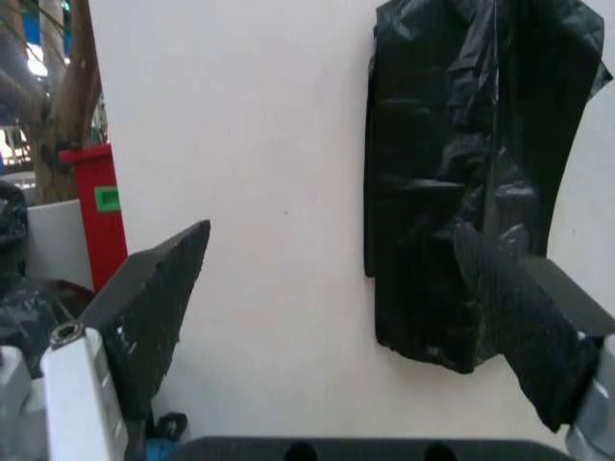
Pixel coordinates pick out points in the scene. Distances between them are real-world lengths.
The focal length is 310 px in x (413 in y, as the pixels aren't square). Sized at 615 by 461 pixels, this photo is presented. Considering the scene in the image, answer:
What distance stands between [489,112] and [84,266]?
842mm

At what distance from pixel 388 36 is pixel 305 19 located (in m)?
0.12

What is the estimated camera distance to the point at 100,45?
1.523 ft

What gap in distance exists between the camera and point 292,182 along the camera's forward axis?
511mm

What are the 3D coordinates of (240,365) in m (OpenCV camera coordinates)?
(-0.124, 0.185, 0.578)

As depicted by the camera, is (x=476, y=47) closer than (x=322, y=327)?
Yes

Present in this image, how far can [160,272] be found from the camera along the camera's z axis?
0.09 m

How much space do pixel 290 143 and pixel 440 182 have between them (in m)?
0.23

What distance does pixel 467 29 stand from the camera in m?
0.43

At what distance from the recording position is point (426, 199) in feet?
1.59

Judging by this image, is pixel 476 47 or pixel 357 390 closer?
pixel 476 47

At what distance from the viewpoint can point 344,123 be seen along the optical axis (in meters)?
0.49

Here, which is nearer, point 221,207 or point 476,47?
point 476,47

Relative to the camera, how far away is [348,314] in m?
0.56

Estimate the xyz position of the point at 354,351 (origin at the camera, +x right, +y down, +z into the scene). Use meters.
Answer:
(0.087, 0.164, 0.576)

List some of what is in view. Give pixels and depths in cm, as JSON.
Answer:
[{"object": "hanging bag pack", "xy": [471, 163], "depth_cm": 45.3}, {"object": "red container", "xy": [91, 212], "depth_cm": 65.5}]

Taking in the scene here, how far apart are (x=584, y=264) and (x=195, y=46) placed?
0.71 meters

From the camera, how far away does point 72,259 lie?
27.88 inches
